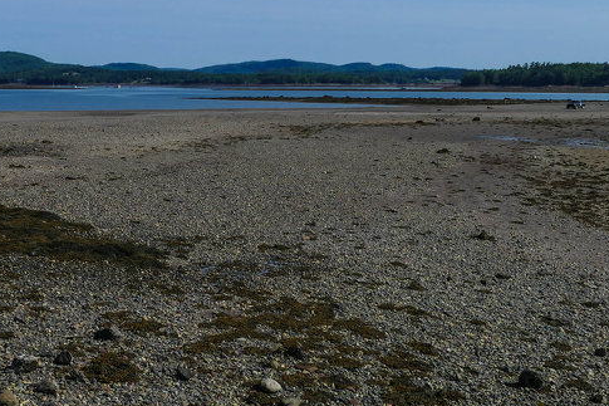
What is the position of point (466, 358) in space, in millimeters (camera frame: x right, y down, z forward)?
(2262, 2284, 12417)

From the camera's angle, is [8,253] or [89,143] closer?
[8,253]

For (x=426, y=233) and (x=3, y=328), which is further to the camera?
(x=426, y=233)

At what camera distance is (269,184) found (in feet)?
97.2

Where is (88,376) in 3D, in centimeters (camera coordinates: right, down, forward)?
(-285, 231, 1021)

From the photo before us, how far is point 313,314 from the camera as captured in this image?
14015mm

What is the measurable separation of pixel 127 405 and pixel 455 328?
6278 mm

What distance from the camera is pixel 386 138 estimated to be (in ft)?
171

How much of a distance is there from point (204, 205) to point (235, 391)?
14.4 meters

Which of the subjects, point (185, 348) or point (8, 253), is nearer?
point (185, 348)

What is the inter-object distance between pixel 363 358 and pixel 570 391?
2.66 meters

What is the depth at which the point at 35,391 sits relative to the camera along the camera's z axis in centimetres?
945

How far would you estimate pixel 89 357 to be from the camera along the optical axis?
35.7 feet

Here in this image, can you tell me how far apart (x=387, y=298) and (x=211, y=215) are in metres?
8.47

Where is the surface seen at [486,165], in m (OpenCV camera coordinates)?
(7.98, -1.71, 39.09)

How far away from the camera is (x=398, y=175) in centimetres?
3379

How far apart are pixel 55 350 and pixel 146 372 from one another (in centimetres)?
153

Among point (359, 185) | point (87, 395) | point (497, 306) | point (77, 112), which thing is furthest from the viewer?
point (77, 112)

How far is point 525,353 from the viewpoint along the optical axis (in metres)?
12.8

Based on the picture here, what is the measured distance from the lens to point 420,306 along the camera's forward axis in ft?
49.3

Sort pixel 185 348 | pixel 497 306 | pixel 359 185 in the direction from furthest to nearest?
pixel 359 185, pixel 497 306, pixel 185 348

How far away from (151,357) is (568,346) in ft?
21.1

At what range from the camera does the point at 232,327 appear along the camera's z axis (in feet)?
42.6
